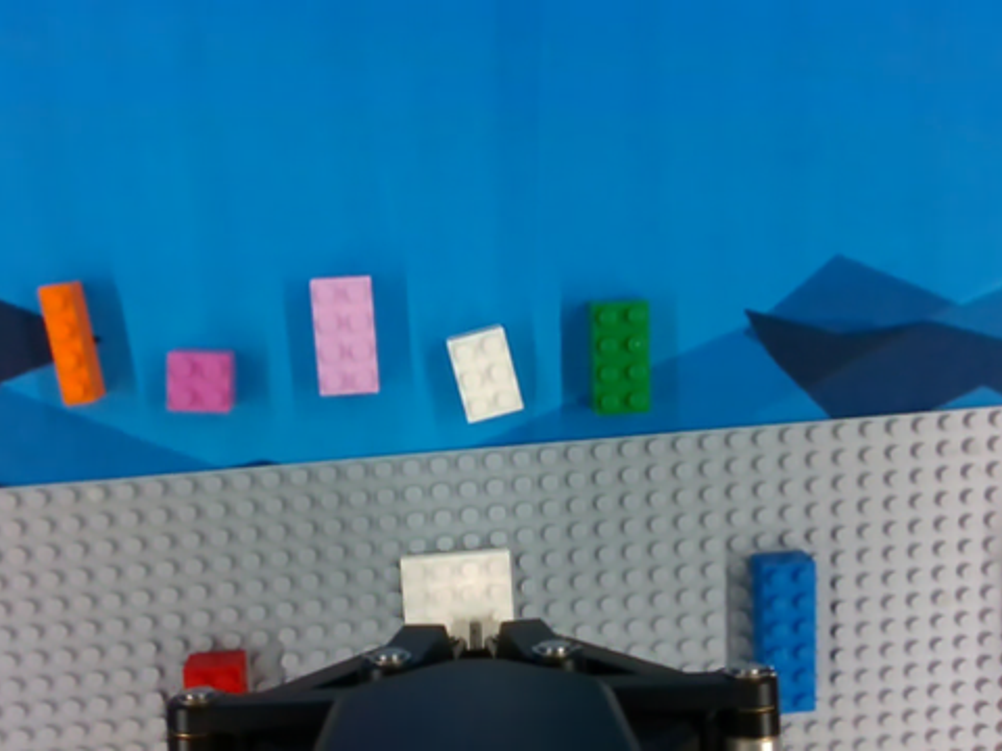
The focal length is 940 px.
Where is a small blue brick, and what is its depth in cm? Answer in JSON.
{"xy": [781, 570], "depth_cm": 27.4}
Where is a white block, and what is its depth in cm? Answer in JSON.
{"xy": [481, 353], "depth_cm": 26.0}
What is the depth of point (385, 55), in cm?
25.3
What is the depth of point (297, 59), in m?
0.252
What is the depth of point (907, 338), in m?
0.277
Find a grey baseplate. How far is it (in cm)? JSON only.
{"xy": [53, 587], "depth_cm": 27.2}
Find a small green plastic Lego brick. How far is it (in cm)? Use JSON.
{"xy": [621, 320], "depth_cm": 26.3}
